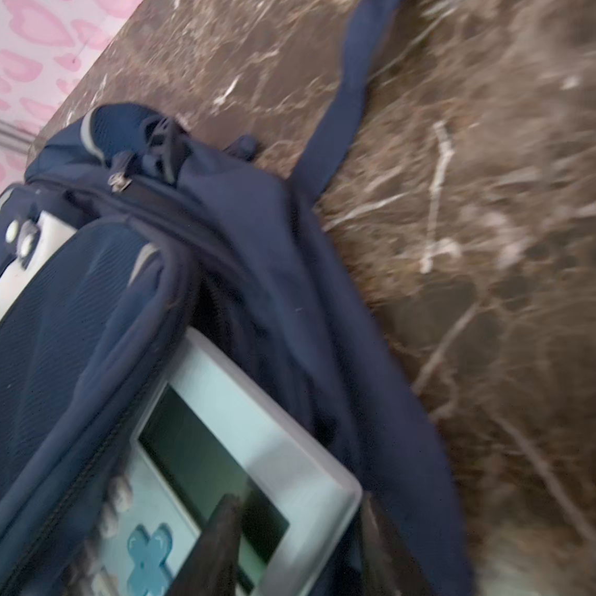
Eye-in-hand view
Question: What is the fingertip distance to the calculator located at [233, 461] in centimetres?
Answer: 2.0

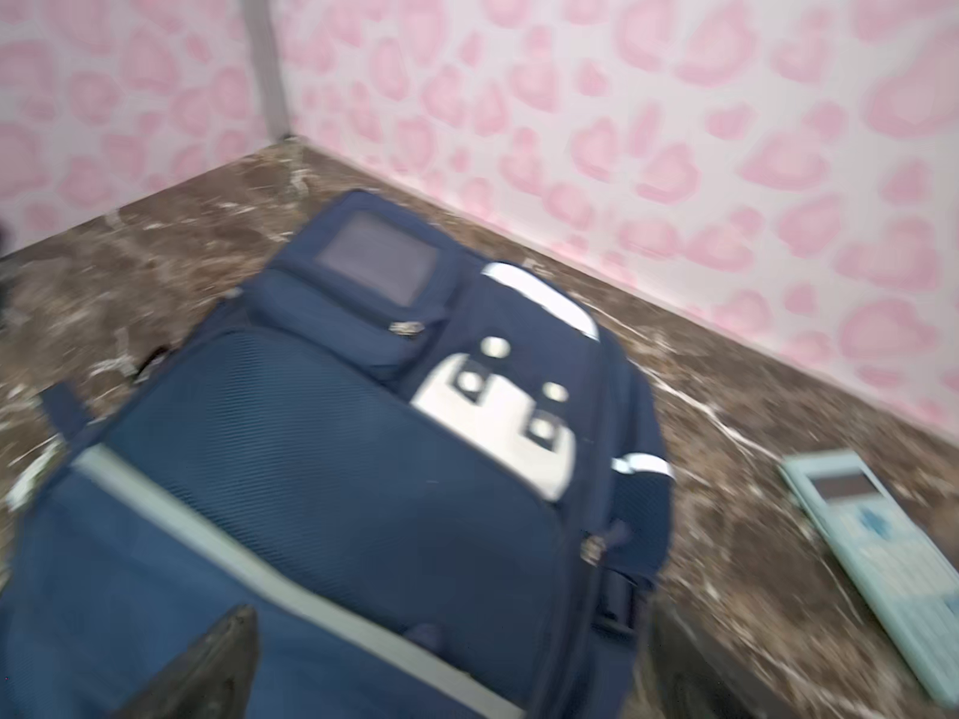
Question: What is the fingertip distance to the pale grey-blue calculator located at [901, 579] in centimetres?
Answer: 41.2

